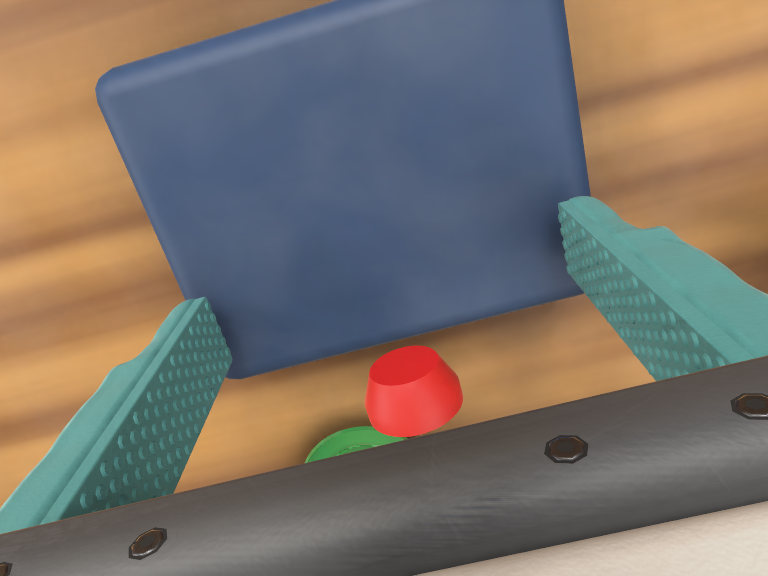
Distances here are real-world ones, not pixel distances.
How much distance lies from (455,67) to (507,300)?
0.076 metres

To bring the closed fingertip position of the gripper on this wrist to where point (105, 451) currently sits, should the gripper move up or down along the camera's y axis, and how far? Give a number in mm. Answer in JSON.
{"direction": "down", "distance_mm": 33}

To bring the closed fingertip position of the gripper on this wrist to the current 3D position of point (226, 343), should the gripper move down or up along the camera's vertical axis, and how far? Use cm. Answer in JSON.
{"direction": "down", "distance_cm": 2.0}

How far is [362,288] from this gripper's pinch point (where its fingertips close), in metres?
0.013

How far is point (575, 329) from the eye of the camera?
0.260 meters

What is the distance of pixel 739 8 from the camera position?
0.691 feet

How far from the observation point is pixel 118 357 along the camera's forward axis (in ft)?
0.859

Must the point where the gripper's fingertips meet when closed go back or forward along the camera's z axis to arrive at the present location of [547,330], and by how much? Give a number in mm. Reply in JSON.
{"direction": "forward", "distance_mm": 74}

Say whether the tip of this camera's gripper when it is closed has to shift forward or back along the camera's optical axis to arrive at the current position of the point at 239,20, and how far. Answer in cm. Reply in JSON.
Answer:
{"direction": "forward", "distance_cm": 2.4}

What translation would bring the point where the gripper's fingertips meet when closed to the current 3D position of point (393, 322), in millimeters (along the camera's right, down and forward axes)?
(2, 13, 16)

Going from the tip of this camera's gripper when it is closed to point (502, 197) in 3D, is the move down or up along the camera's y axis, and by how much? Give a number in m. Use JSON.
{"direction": "up", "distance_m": 0.027}

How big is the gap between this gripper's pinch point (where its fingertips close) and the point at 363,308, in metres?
0.017

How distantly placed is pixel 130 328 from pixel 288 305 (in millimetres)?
97

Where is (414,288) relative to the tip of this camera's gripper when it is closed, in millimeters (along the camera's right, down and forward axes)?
(9, 1, 11)

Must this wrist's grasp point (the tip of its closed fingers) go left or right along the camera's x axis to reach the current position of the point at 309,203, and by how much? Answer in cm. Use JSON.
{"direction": "left", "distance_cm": 2.4}

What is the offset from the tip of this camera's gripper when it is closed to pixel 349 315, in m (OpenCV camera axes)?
(-0.013, 0.010, 0.014)

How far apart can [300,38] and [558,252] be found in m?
0.102

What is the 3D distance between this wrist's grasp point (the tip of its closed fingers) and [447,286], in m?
0.023

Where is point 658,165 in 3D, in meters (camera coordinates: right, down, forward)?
(0.107, -0.048, 0.232)

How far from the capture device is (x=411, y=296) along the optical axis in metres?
0.198
